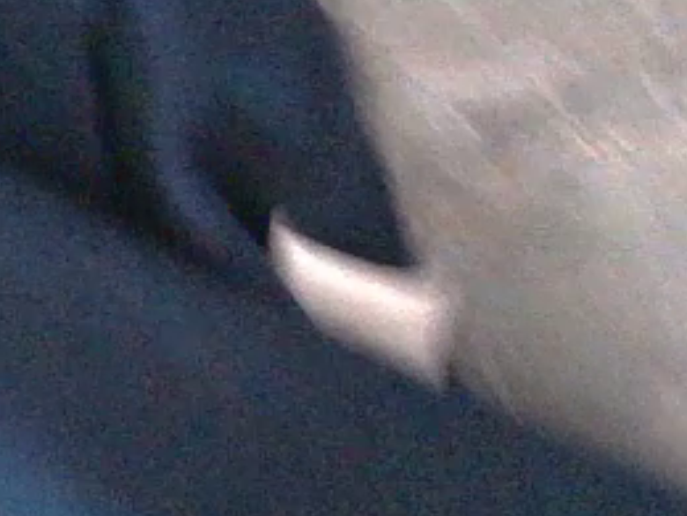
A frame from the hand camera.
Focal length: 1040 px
So how far away from us is pixel <379, 210> in this picture?
a) 75 millimetres
b) 111 millimetres
c) 165 millimetres
d) 50 millimetres
Answer: c
Give me the range from the camera to the small white tag at <358, 295>.
a) 159 millimetres
b) 255 millimetres
Answer: a
If I'm looking through this camera, how far away is pixel <669, 120>?
a) 453 millimetres
b) 269 millimetres
c) 159 millimetres
d) 765 millimetres
Answer: c
Camera distance of pixel <247, 467>?
a) 159 millimetres
b) 105 millimetres
c) 242 millimetres
d) 69 millimetres
Answer: a
Distance between the small white tag at <358, 295> and pixel <379, 210> please
(Unit: millimeters)
Answer: 14 millimetres.
What's the camera's distance to pixel <484, 3>?
a) 87 millimetres
b) 47 millimetres
c) 299 millimetres
d) 161 millimetres
Answer: d
